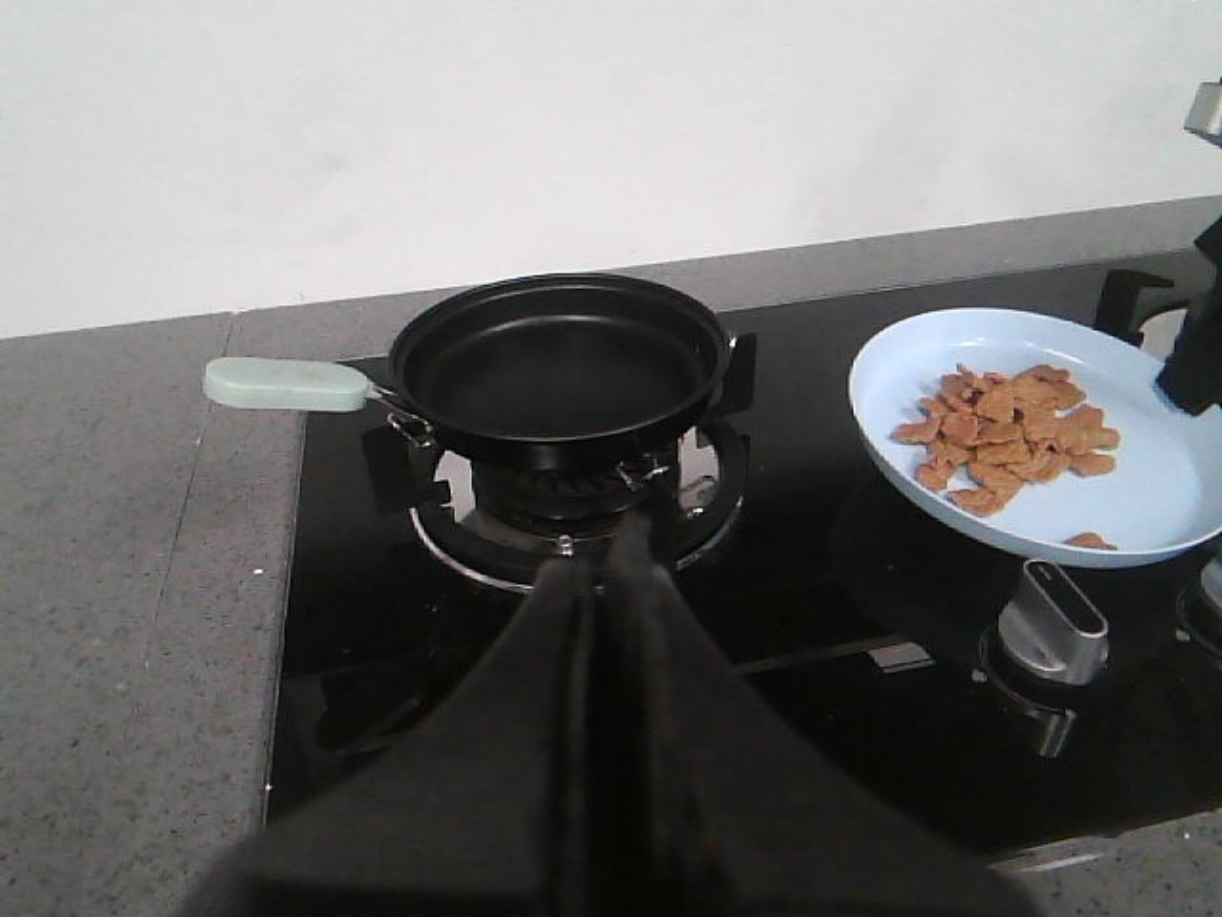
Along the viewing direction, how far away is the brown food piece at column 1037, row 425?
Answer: about 481 millimetres
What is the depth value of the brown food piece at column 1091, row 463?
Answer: about 475 millimetres
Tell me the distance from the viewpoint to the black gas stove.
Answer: about 418 millimetres
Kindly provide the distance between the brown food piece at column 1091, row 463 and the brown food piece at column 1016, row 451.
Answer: about 38 millimetres
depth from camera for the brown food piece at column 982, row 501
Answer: about 454 millimetres
